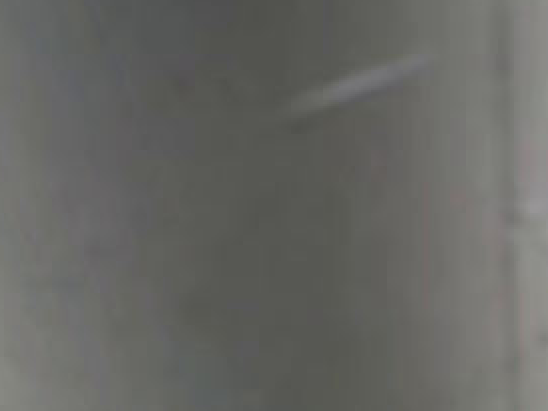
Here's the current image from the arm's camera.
How far back from the lens is the spot at column 433, row 314?
A: 5.8 centimeters B: 8.8 centimeters
A: 5.8 centimeters
20 centimeters: is the spot at column 545, row 294 farther than that from the camera?
A: No B: Yes
A: No
At what distance from the camera does the spot at column 365, row 316 appear?
A: 5.6 centimeters B: 12.1 centimeters C: 3.9 centimeters D: 8.2 centimeters
A: 5.6 centimeters
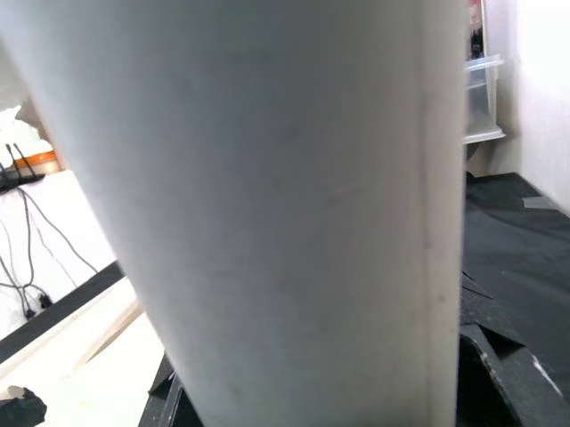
How far back from the lens is the spot at column 350, row 275?
A: 23.7 centimeters B: 5.1 centimeters C: 11.0 centimeters
B: 5.1 centimeters
12 centimeters: is the spot at column 69, row 151 farther than that from the camera?
A: No B: Yes
A: No
At what distance from the camera does the spot at column 389, row 299 appear?
A: 1.9 centimeters B: 3.2 centimeters C: 9.3 centimeters D: 5.4 centimeters
D: 5.4 centimeters
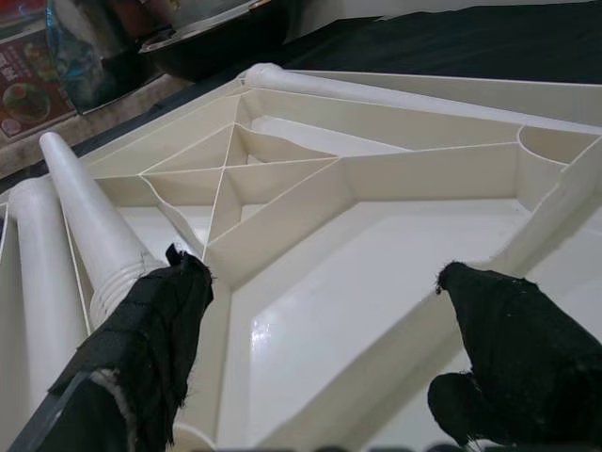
How far back from the lens is the spot at column 552, row 253?
A: 7.0 centimeters B: 15.4 centimeters C: 3.2 centimeters
B: 15.4 centimeters
40 centimeters: is the spot at column 140, row 109 farther than that from the camera?
A: Yes B: No
A: Yes
At what distance from the camera does the spot at column 458, row 419 appear?
A: 5.1 centimeters B: 2.0 centimeters C: 3.2 centimeters D: 8.1 centimeters
D: 8.1 centimeters
